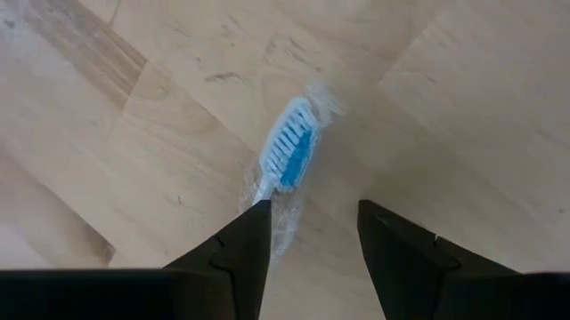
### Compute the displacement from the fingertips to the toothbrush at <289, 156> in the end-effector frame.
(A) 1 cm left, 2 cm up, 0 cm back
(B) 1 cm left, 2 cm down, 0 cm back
A

